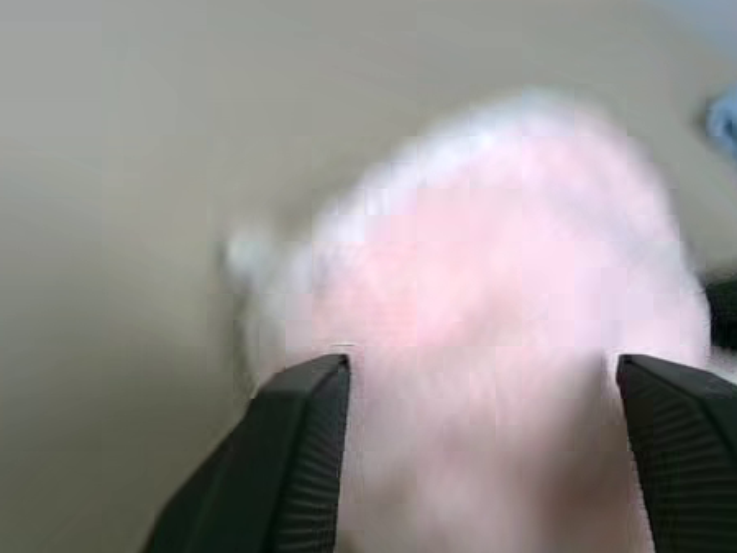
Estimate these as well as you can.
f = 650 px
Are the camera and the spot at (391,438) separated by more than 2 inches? Yes.
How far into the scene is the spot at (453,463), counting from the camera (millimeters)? 94 millimeters.
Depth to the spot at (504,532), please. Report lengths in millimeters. 94 millimeters.
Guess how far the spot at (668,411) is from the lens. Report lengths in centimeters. 8.0 centimeters.
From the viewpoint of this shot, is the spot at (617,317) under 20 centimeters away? Yes.
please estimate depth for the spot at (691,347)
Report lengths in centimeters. 12.9 centimeters.
